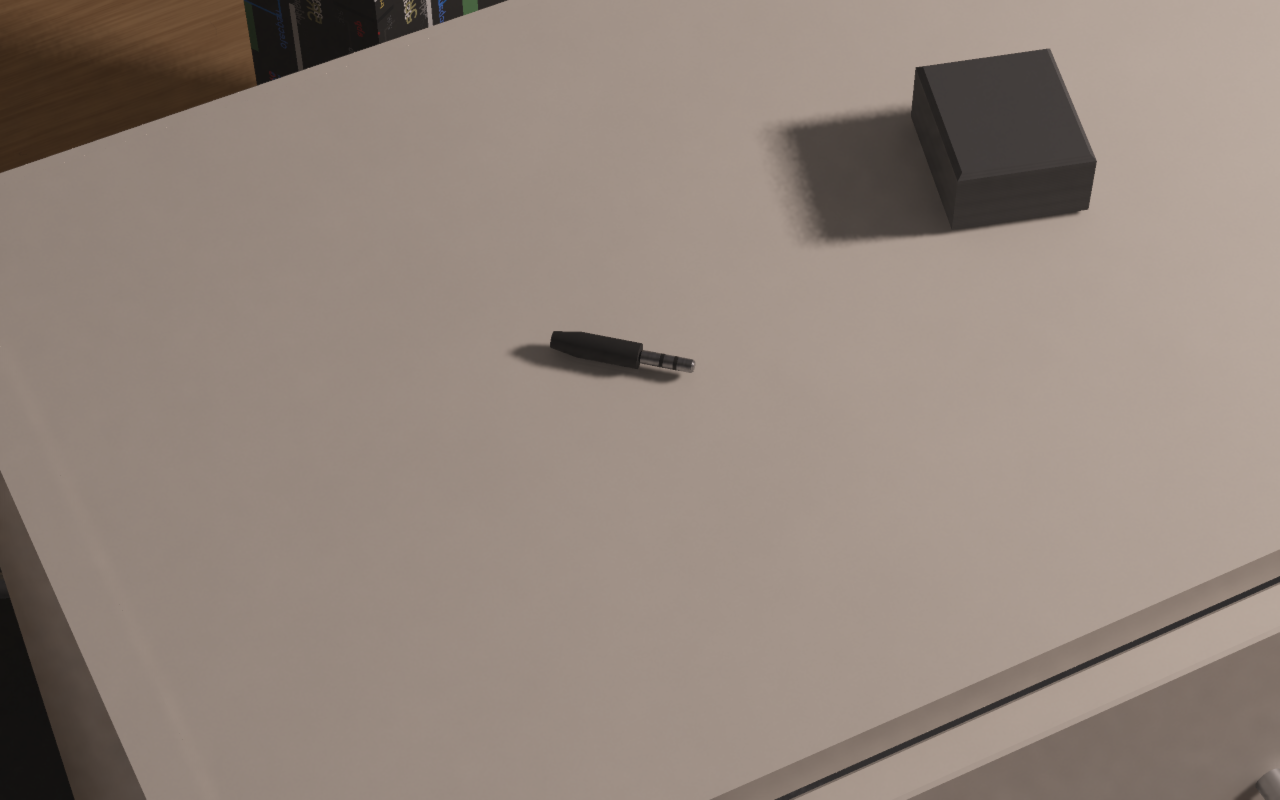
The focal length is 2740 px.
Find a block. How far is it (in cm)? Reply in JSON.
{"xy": [1002, 138], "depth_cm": 70.5}
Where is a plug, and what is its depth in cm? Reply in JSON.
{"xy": [615, 351], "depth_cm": 68.0}
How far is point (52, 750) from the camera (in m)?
1.025
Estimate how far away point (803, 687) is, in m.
0.625
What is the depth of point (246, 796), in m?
0.607
